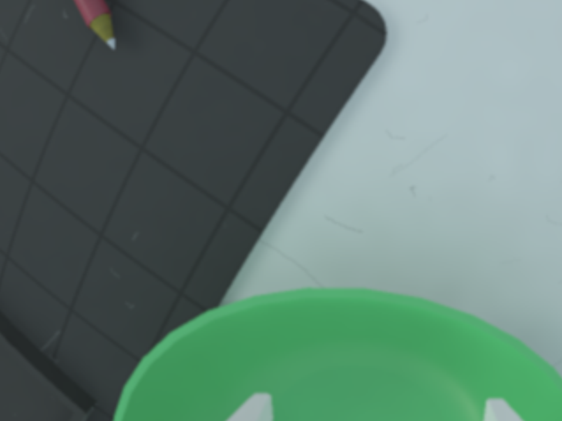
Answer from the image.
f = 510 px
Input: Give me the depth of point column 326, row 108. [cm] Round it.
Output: Approximately 18 cm.
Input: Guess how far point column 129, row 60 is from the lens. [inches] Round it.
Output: Approximately 8 in.
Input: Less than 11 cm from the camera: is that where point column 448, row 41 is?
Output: No.
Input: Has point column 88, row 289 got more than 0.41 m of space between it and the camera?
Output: No.
